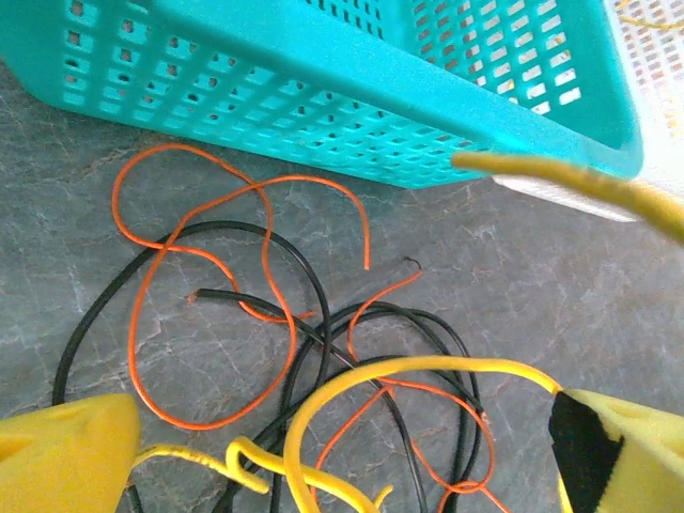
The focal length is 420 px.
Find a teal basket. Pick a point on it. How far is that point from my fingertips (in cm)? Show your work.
Where the fingertips would meet: at (342, 413), depth ≈ 9.4 cm
Teal basket: at (369, 90), depth ≈ 9.1 cm
Forward = object depth - fingertip depth = 9.1 - 9.4 = -0.3 cm
Right of the fingertips ≈ 0.6 cm
Down from the fingertips ≈ -7.1 cm
Straight-line distance = √(forward² + right² + down²) = √((-0.3)² + 0.6² + (-7.1)²) = 7.1 cm
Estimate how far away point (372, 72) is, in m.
0.091
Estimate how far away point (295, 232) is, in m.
0.197
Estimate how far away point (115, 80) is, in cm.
12.3
